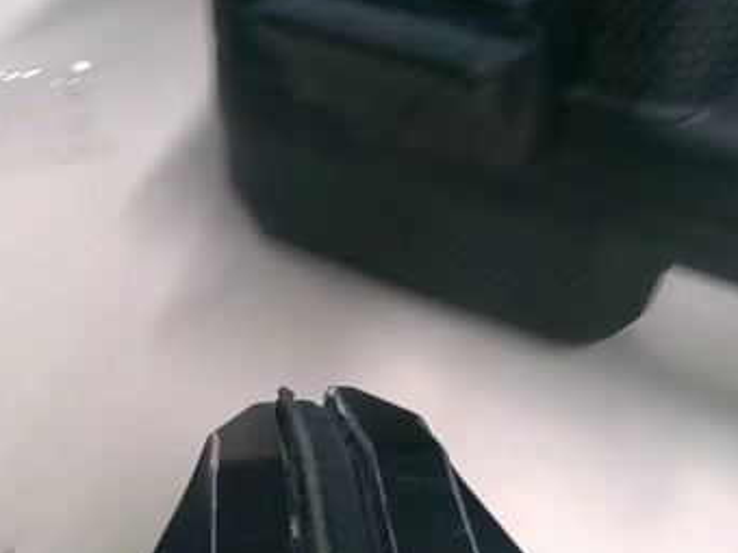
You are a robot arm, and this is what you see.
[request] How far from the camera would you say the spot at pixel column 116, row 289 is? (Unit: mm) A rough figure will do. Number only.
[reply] 139
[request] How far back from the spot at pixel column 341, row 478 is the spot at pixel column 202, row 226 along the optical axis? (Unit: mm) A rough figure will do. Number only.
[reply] 82
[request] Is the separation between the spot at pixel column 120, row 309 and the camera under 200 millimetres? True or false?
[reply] true
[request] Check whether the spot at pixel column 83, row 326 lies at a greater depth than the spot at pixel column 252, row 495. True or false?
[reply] true
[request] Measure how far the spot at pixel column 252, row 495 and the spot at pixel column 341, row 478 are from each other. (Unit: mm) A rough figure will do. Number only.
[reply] 7
